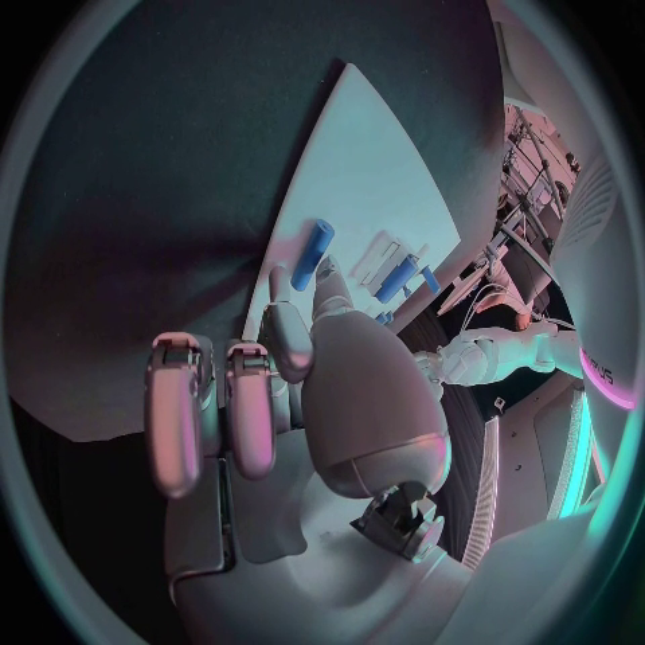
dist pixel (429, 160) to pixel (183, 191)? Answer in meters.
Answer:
0.186
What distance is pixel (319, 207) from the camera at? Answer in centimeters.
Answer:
11.3
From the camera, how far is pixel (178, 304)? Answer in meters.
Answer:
0.113
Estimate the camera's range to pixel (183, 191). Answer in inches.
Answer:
2.6
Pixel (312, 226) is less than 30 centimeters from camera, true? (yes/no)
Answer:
yes
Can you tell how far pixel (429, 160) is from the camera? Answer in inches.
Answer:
4.7
